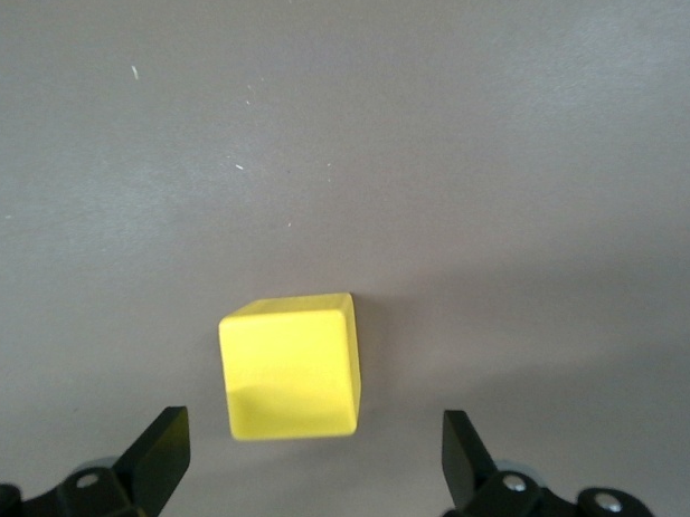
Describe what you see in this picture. A yellow cube with rounded edges sits on a plain grey surface marked with a few small pale specks. Two black gripper fingers reach in from the bottom left and bottom right, and neither is touching the cube.
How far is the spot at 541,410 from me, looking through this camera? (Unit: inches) 8.0 inches.
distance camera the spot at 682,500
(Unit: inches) 7.9 inches.
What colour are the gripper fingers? Black
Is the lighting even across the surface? No, there are soft bright patches in the upper part and darker shadows toward the lower right.
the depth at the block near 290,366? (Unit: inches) 6.5 inches.
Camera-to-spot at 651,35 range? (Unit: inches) 7.5 inches.
